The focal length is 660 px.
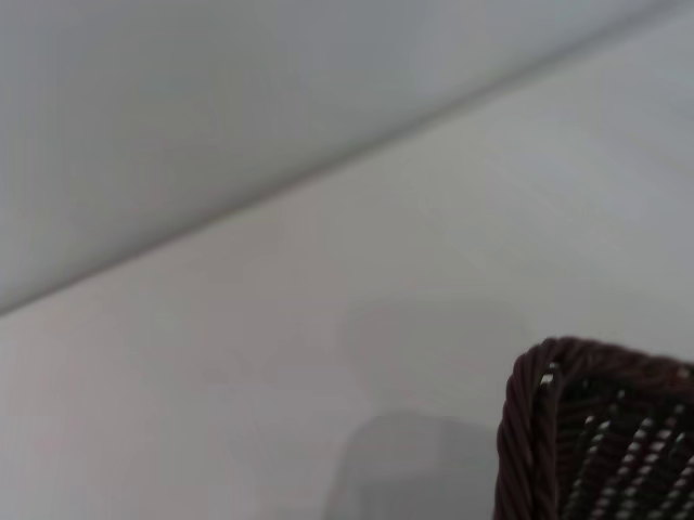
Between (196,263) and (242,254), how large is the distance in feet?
0.09

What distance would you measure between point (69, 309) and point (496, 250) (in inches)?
9.43

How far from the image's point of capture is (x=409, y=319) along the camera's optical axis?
359 millimetres

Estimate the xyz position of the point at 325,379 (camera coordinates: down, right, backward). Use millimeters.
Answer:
(60, -7, -340)

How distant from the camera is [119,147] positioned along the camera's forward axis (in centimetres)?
32.9

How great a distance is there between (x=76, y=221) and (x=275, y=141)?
121 mm

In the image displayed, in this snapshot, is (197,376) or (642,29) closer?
(197,376)

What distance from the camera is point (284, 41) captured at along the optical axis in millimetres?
340

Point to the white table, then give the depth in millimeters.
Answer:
(272, 359), 347 millimeters

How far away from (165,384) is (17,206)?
0.366 feet

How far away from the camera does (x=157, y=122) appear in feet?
1.09

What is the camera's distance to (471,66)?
46.2 cm

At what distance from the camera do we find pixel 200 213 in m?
0.39

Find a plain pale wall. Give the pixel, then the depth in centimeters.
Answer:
(196, 120), 34.6 centimeters

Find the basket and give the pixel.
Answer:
(591,434)

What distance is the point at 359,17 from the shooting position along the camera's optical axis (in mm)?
358

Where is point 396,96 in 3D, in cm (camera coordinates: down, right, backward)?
(-11.0, 3.7, -43.6)

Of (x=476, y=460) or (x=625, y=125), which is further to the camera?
(x=625, y=125)

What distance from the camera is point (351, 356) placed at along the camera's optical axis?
0.35 m
